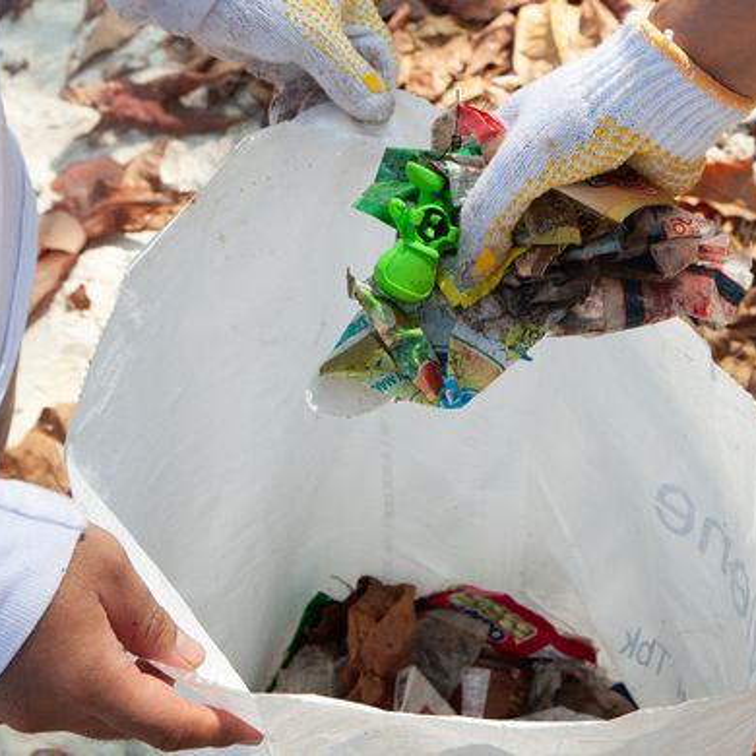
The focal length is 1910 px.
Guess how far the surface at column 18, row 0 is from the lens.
2.123 meters

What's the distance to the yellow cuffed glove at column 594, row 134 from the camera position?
1.073 meters

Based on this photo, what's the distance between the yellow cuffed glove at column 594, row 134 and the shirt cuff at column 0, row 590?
0.413 meters

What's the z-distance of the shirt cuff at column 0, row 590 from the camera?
0.874 meters

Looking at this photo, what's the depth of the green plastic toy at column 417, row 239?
1.106 meters

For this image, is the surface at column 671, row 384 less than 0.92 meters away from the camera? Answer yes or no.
no

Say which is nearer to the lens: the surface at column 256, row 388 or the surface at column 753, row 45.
the surface at column 753, row 45

